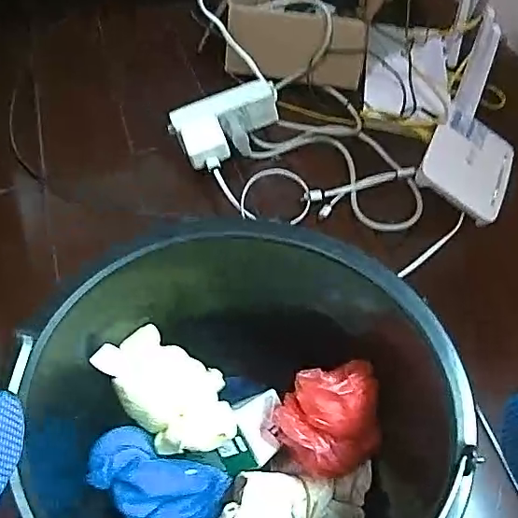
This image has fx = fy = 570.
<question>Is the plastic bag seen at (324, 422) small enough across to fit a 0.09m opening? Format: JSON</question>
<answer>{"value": true}</answer>
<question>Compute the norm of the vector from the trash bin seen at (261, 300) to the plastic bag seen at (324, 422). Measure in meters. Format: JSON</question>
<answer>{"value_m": 0.09}</answer>
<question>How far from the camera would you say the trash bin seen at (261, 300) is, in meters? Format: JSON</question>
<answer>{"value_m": 0.38}</answer>
